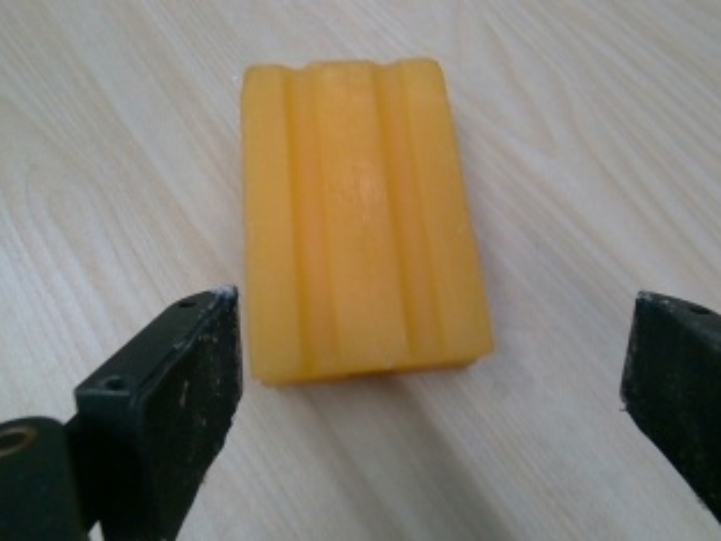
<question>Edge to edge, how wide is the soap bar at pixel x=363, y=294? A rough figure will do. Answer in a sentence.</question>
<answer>Width-wise, the soap bar at pixel x=363, y=294 comes in at 7cm.</answer>
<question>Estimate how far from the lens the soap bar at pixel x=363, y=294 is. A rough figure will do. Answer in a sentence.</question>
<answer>The distance between the lens and the soap bar at pixel x=363, y=294 is 15cm.</answer>
